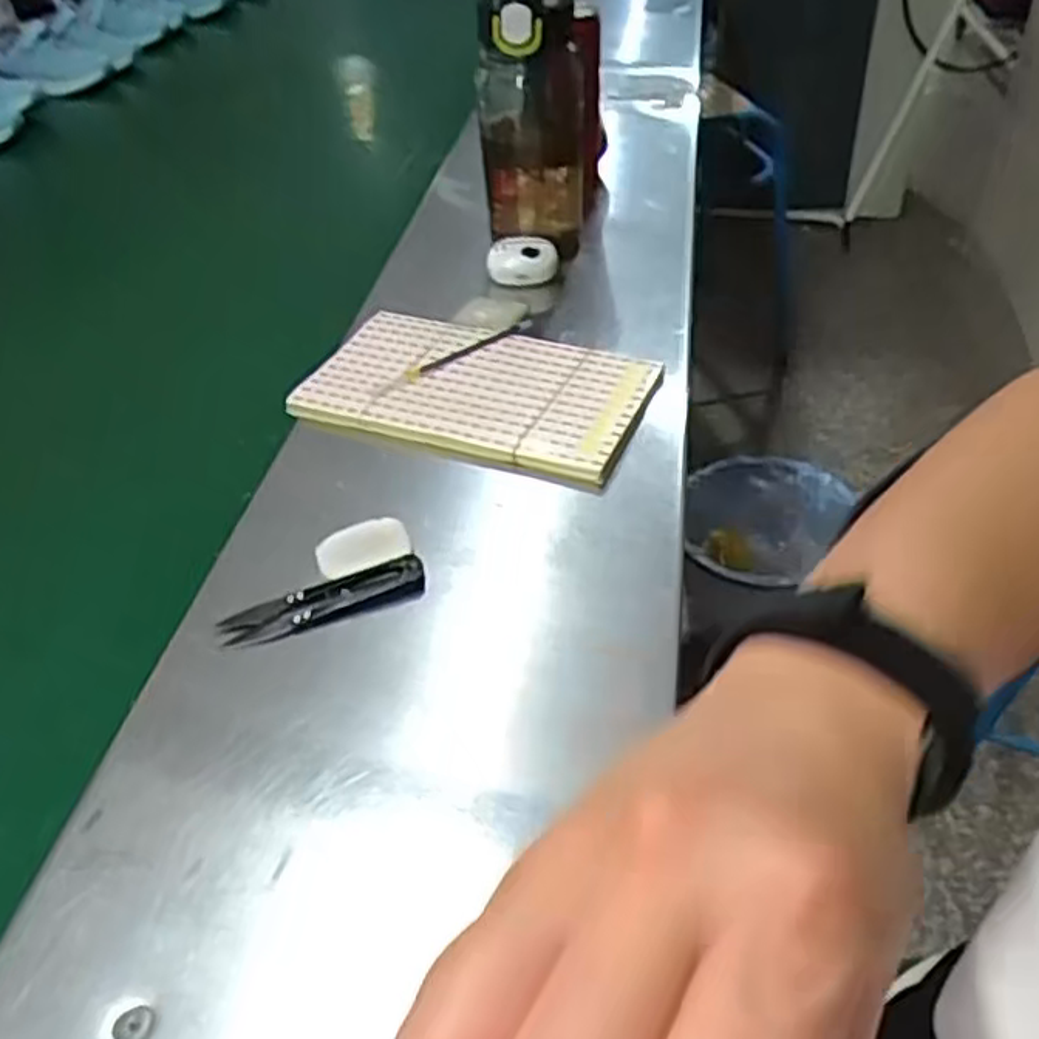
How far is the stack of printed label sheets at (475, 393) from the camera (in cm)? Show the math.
Edges: (323, 363), (634, 429)
Real span ≈ 19.7 cm
Span in pixels = √((634 − 323)² + (429 − 363)²) = 318 px
Focal length ≈ 930 px
Depth = focal length × real span / span in pixels = 930 × 19.7 / 318 = 57.6 cm
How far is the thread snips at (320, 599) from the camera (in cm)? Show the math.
Edges: (220, 638), (424, 569)
Real span ≈ 10.6 cm
Span in pixels = √((424 − 220)² + (638 − 569)²) = 215 px
Depth = focal length × real span / span in pixels = 930 × 10.6 / 215 = 45.9 cm
